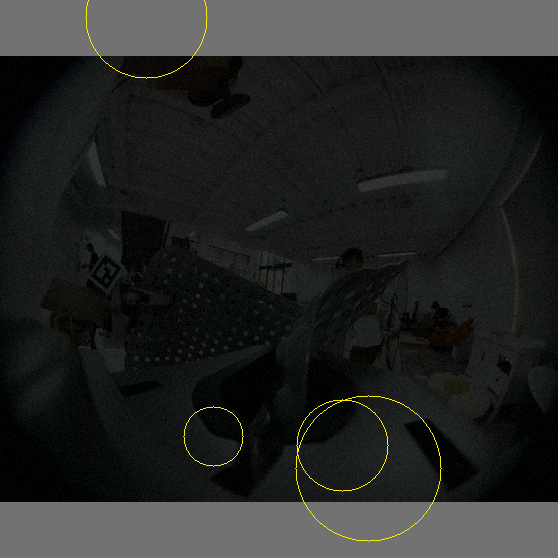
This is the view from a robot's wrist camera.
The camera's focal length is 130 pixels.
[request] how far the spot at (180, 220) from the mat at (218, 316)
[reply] Around 371 centimeters
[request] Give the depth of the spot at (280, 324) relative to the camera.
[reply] Around 30 centimeters
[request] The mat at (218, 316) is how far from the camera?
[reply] Around 27 centimeters
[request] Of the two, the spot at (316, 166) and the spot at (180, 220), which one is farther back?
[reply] The spot at (180, 220)
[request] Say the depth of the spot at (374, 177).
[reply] Around 112 centimeters
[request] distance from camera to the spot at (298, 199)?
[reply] Around 223 centimeters
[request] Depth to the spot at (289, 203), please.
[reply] Around 239 centimeters
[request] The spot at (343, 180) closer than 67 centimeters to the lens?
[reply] No
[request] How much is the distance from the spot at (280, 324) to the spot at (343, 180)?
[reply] Around 230 centimeters
